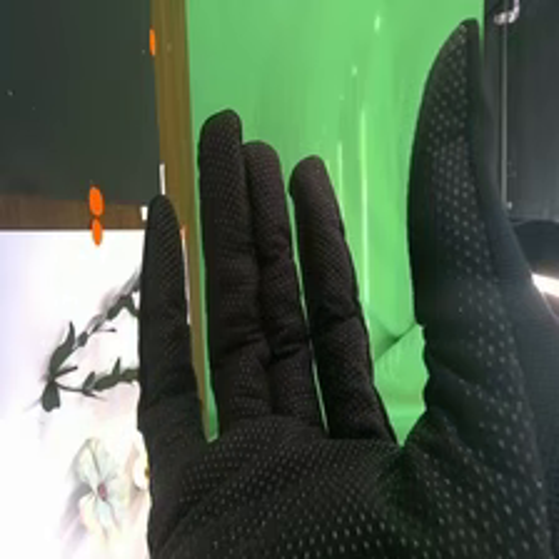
Q: Compare the depth of the surface at [103, 515] and the surface at [51, 145]. Which is farther?
A: The surface at [103, 515]
Q: is the surface at [18, 435] closer than 10 inches to the camera
Write 1 for yes and 0 for no.
A: 1
Q: How far from the camera would you say the surface at [113, 63] is (inches)?
A: Around 10.7 inches
Q: What depth does the camera see the surface at [173, 36] at (inches)?
A: Around 16.4 inches
